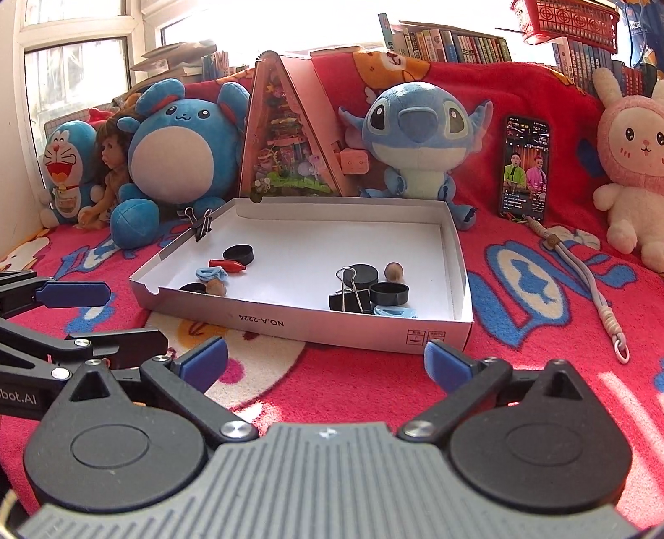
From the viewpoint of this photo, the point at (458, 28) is 39.3 cm away.
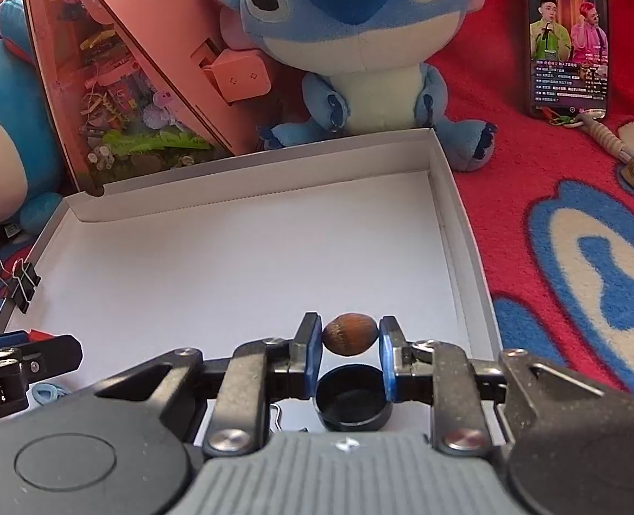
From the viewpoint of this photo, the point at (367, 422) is 15.5 cm away.
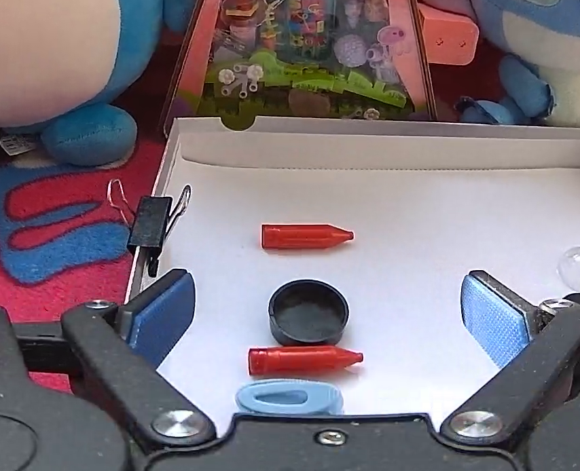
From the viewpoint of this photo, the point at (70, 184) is 28.8 cm away.
